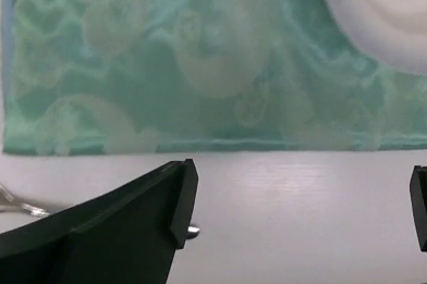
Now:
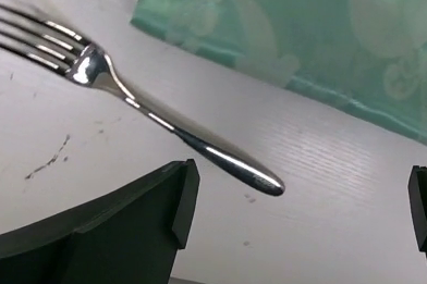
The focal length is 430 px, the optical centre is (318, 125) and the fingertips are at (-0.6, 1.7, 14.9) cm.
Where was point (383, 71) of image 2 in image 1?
[232, 108]
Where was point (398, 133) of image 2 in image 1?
[265, 150]
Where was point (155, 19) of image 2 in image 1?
[22, 141]
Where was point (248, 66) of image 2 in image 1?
[117, 148]
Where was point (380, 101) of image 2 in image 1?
[240, 132]
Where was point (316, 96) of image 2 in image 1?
[183, 148]
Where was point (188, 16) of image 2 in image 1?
[50, 130]
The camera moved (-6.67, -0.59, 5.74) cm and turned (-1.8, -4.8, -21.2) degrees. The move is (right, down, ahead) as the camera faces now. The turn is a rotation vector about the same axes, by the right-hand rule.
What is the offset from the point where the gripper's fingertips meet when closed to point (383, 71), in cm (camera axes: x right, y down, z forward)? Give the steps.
In image 1: (232, 108)
Lens distortion: small
With the camera's turn undone = (232, 108) rotated by (1.8, 4.8, 21.2) degrees = (282, 72)
Parallax in x = 282 - 383 = -101 px
Pixels from centre = 282 - 318 = -36 px
Depth = (focal length * move right - pixels from centre * move ahead) / parallax = (430 * (-6.67) - (-36) * 5.74) / (-101) = (-2868.1 - (-206.64)) / (-101) = -2661.46 / (-101) = 26.4 cm
Right of the camera = (x - centre x) * depth / focal length = (383 - 318) * 26.4 / 430 = 4.0 cm
Down from the camera = (y - centre y) * depth / focal length = (71 - 125) * 26.4 / 430 = -3.3 cm
From the fingertips = (right, down, depth) - fingertips = (4.0, -3.3, 26.4) - (-0.6, 1.7, 14.9) = (4.6, -5.0, 11.5) cm
If I closed now, would that point be between the fingertips? no
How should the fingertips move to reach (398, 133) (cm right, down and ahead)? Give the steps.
In image 1: (265, 150)
Lens distortion: small
With the camera's turn undone = (265, 150) rotated by (1.8, 4.8, 21.2) degrees = (298, 123)
Parallax in x = 298 - 398 = -100 px
Pixels from centre = 298 - 318 = -20 px
Depth = (focal length * move right - pixels from centre * move ahead) / parallax = (430 * (-6.67) - (-20) * 5.74) / (-100) = (-2868.1 - (-114.8)) / (-100) = -2753.3 / (-100) = 27.5 cm
Right of the camera = (x - centre x) * depth / focal length = (398 - 318) * 27.5 / 430 = 5.1 cm
Down from the camera = (y - centre y) * depth / focal length = (133 - 125) * 27.5 / 430 = 0.5 cm
From the fingertips = (right, down, depth) - fingertips = (5.1, 0.5, 27.5) - (-0.6, 1.7, 14.9) = (5.7, -1.2, 12.6) cm
If I closed now, would that point be between the fingertips? no
